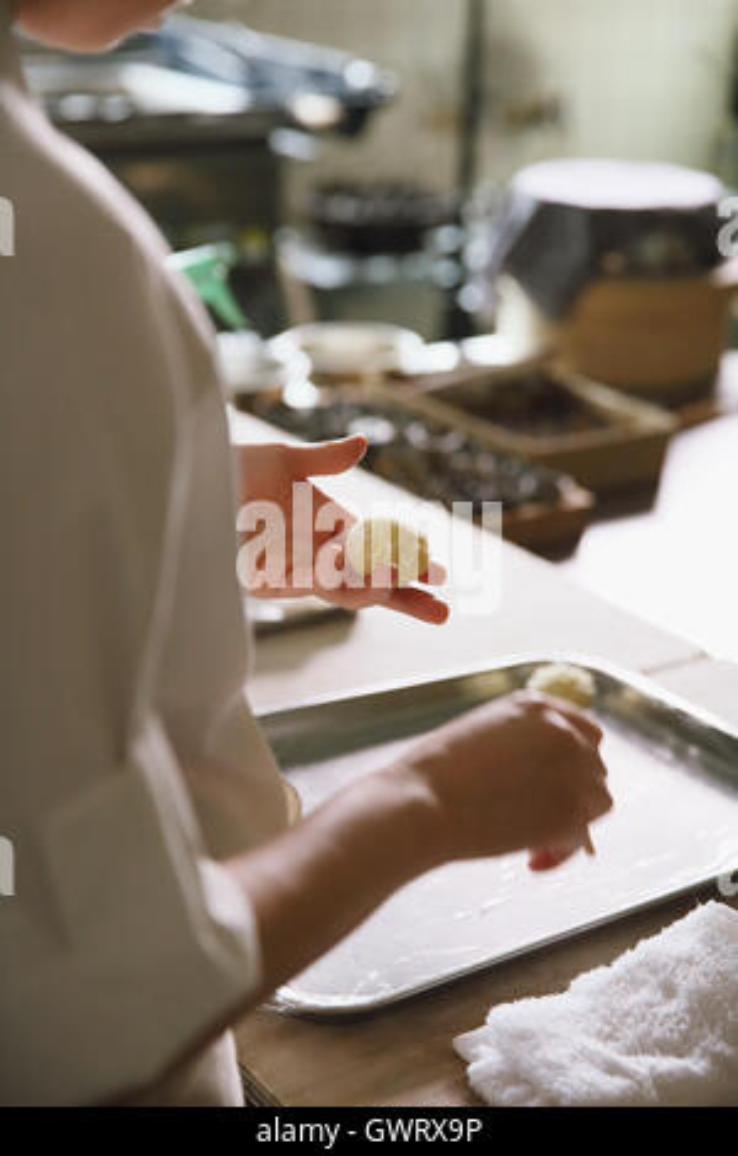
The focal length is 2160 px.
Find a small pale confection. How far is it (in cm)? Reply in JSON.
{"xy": [387, 549], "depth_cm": 119.1}
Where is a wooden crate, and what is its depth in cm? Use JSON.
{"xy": [586, 448], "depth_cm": 183.3}
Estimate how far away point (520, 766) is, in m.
0.925
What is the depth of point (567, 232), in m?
2.126
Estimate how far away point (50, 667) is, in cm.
81.1
